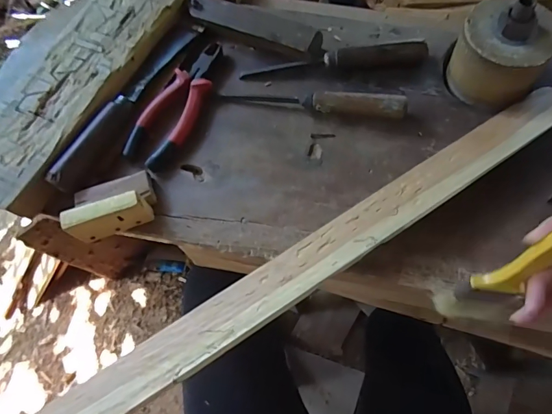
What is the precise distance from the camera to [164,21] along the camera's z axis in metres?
0.524

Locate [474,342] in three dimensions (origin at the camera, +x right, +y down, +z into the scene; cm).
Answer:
(52.4, 35.9, 98.8)

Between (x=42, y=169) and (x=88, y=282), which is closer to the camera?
(x=42, y=169)

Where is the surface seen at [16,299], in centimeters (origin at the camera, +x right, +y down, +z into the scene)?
(-92.8, 33.3, 149.9)

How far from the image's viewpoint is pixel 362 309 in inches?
42.42

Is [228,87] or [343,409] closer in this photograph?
[228,87]

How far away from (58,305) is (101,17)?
44.71 inches

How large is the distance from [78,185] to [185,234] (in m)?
0.135

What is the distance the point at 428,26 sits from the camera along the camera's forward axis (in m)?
0.517

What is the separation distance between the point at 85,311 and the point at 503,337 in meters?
1.237

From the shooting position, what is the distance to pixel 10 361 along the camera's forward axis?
1370mm

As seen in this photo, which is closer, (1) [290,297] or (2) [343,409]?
(1) [290,297]

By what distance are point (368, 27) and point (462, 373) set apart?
90.5cm

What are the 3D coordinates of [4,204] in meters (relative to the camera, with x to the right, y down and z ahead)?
(-0.282, -0.003, 0.436)

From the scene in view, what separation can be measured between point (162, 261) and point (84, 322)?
32.8 cm

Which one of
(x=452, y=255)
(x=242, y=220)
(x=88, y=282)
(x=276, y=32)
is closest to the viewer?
(x=452, y=255)

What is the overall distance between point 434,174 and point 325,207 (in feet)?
0.401

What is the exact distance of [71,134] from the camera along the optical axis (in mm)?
463

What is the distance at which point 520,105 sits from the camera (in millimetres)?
436

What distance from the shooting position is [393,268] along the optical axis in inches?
15.42

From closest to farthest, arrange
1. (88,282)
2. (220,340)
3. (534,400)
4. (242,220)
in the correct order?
(220,340), (242,220), (534,400), (88,282)

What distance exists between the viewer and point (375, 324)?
0.812 metres

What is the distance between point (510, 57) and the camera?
38.9 centimetres
